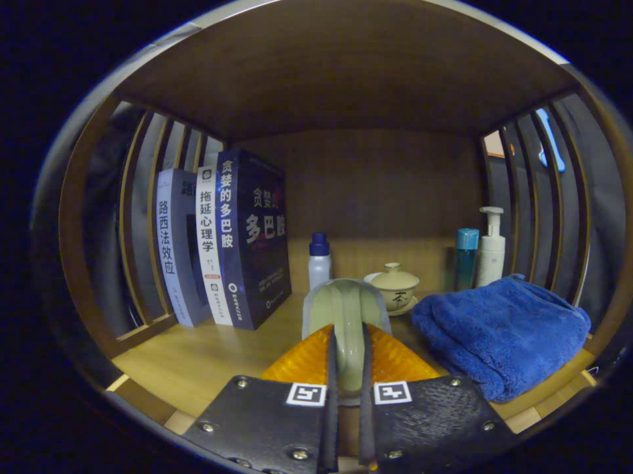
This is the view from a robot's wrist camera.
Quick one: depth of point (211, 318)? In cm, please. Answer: Approximately 28.1 cm.
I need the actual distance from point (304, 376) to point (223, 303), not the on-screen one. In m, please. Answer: Close to 0.229 m.
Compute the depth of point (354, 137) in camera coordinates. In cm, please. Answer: 36.3 cm from the camera.
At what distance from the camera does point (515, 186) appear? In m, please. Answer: Around 0.222 m.
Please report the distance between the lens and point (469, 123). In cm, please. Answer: 25.9 cm.
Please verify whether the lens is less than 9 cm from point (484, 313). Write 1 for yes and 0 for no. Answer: 0
